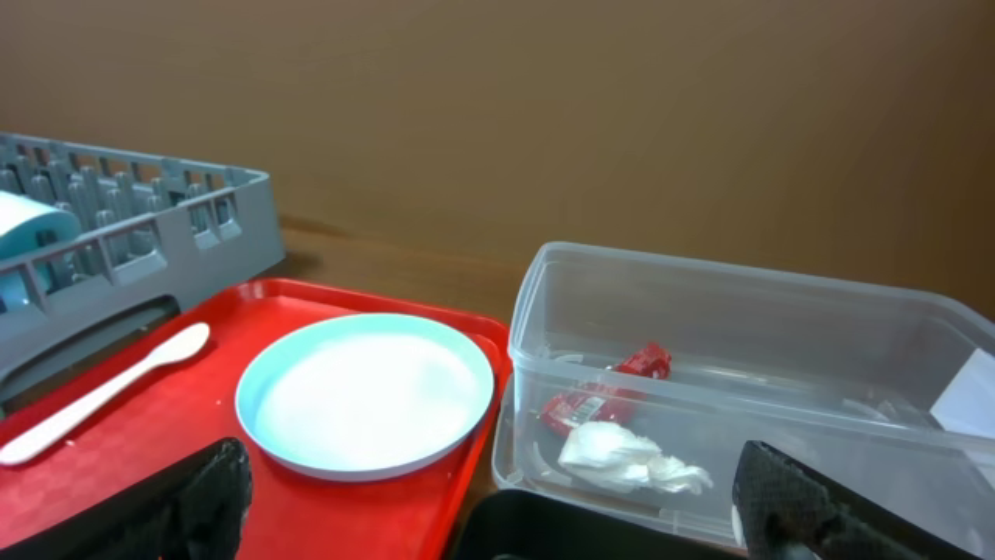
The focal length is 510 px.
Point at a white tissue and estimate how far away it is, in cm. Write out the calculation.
Pixel: (613, 458)
Opposite edges: (569, 437), (685, 491)
Span in pixels = sqrt((685 - 569)^2 + (491 - 437)^2) = 128 px
True span ≈ 7.1 cm
Distance = focal length * true span / span in pixels = 510 * 7.1 / 128 = 28.3 cm
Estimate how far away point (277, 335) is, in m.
0.455
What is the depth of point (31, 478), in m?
0.301
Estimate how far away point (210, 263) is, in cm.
50.0
